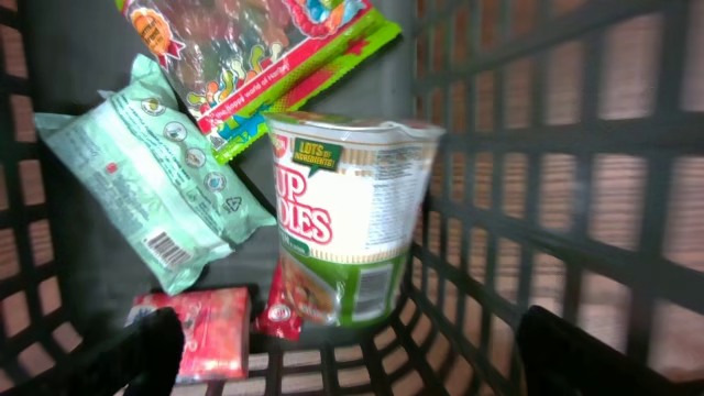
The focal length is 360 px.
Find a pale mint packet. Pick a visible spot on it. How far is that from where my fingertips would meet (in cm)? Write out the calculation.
Where the fingertips would meet: pixel (349, 325), depth ≈ 9.5 cm
Pale mint packet: pixel (184, 210), depth ≈ 21.3 cm
Ahead = object depth - fingertip depth = 21.3 - 9.5 = 11.8 cm
Right of the fingertips ≈ -10.0 cm
Down from the fingertips ≈ -2.7 cm
Total distance = √(ahead² + right² + down²) = √(11.8² + (-10.0)² + (-2.7)²) = 15.7 cm
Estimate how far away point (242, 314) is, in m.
0.227
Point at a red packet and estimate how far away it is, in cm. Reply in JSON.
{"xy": [213, 309], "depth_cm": 22.4}
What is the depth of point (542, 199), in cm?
13.0
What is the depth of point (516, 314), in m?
0.146
